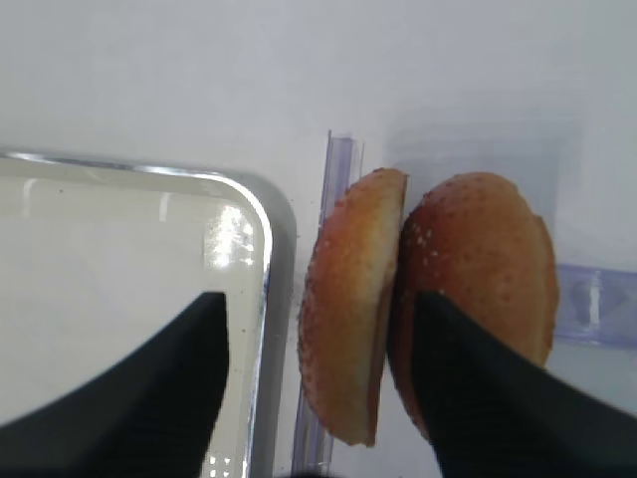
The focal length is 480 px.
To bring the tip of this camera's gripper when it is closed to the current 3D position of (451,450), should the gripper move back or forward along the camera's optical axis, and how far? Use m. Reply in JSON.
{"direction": "back", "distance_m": 0.028}

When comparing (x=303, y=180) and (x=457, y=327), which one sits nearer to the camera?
(x=457, y=327)

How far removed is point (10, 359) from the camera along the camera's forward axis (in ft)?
0.786

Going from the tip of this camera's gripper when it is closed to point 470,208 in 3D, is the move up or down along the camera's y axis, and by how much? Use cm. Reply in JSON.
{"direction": "up", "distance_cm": 3.0}

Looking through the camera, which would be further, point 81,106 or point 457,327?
point 81,106

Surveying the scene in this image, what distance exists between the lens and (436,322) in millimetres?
101

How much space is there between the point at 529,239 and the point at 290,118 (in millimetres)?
129

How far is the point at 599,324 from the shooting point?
221 millimetres

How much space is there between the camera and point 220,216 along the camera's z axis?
0.229 metres

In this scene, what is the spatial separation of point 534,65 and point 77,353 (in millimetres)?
252

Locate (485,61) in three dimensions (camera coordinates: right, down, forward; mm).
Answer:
(74, -73, 220)

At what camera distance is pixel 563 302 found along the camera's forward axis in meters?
0.222

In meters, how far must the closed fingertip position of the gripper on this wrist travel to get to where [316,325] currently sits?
0.015

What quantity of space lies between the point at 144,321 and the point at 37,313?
0.174 feet

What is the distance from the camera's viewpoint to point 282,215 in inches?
9.05

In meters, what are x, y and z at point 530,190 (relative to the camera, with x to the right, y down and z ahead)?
(0.095, -0.015, 0.221)

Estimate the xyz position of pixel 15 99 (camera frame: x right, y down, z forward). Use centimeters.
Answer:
(-14.7, -6.0, 23.6)

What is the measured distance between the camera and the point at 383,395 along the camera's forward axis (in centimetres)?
23.0

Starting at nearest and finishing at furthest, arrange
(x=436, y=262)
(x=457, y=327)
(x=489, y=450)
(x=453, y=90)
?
(x=489, y=450), (x=457, y=327), (x=436, y=262), (x=453, y=90)

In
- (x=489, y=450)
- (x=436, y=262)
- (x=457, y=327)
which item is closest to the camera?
(x=489, y=450)

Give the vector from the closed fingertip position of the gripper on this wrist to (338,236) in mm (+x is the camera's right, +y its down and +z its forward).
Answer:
(6, -21, 18)

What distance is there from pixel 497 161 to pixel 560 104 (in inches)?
1.46

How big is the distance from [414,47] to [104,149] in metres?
0.154

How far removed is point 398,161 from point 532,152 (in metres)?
0.060

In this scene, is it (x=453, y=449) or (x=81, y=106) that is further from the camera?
(x=81, y=106)

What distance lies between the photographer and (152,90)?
0.760 ft

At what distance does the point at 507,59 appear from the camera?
0.220 metres
